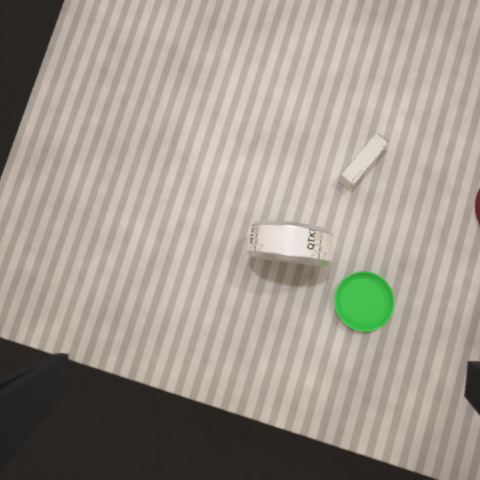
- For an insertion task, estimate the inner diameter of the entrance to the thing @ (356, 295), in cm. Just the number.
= 6.1
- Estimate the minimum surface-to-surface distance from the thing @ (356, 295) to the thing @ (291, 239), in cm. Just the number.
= 3.1
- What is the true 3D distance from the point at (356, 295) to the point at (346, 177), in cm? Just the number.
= 13.0
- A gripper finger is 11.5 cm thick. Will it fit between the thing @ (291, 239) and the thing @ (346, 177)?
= No.
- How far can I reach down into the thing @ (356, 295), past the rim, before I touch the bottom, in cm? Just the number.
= 1.0
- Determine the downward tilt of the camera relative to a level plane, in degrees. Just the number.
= 83
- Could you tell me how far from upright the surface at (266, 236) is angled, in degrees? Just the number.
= 55
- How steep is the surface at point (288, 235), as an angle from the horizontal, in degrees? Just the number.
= 6
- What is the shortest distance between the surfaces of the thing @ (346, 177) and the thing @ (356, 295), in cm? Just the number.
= 9.3
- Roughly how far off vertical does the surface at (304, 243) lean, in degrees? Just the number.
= 75
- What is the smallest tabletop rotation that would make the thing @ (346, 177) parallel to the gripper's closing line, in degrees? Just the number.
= 51
